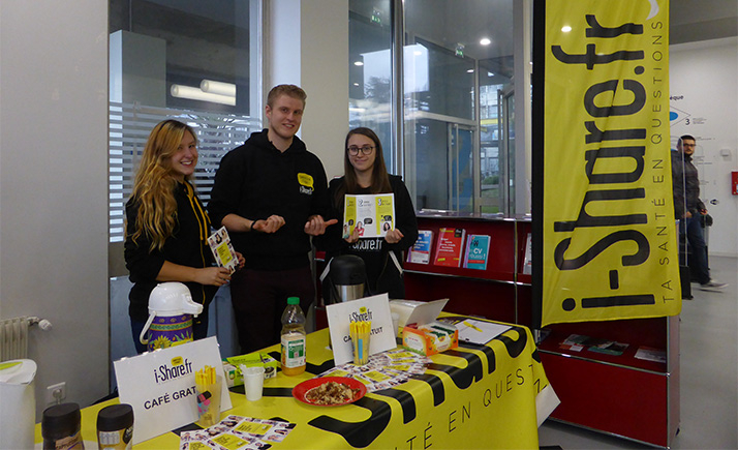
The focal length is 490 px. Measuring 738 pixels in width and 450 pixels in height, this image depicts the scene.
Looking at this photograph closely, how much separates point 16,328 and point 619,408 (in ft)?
10.0

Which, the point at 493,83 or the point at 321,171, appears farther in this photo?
the point at 493,83

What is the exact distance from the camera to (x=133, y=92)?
2.97 meters

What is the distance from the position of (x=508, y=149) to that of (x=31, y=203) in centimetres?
364

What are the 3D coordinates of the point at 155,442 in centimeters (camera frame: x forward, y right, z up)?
(117, -51, -51)

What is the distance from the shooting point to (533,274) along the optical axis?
9.30 ft

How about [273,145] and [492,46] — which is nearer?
[273,145]

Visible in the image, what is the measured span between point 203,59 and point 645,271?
121 inches

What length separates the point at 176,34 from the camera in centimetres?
325

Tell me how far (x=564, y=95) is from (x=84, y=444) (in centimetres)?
271

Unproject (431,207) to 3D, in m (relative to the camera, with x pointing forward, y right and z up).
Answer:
(5.13, 0.65, 0.18)

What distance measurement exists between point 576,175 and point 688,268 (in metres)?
4.75

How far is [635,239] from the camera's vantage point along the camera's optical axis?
2697mm

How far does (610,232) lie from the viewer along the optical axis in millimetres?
2738

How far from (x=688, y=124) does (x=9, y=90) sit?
32.3ft

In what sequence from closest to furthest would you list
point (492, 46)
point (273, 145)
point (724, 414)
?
point (273, 145), point (724, 414), point (492, 46)

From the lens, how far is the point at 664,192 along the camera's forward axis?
2641 millimetres

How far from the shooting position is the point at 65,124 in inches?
95.0

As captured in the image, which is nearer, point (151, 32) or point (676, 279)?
point (676, 279)

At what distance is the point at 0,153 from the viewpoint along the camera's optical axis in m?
2.21

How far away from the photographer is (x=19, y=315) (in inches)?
91.0

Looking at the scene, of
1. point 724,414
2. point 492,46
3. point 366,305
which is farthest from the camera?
point 492,46

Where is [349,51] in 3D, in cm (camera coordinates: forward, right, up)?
(452, -18, 159)
